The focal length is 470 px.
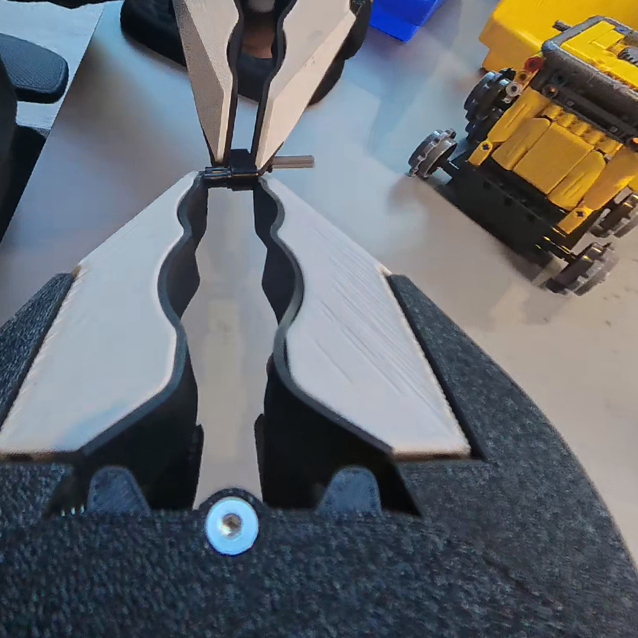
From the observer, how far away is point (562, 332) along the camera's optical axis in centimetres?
30.4

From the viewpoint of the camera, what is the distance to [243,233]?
0.261 metres

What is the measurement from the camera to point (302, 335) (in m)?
0.084

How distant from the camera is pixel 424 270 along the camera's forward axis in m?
0.293

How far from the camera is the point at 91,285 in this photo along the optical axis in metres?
0.085

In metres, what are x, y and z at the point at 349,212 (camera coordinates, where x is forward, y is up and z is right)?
(0.297, 0.071, 0.017)

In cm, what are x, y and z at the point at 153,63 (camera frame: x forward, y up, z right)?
(30.9, 19.5, -12.6)

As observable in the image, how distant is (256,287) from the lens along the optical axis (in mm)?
247

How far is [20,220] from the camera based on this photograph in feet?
0.705

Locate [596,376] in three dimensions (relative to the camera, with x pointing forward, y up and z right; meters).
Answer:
(0.295, -0.024, 0.145)

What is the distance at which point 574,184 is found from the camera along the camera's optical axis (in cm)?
28.6

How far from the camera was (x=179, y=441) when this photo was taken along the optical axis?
7.7 centimetres
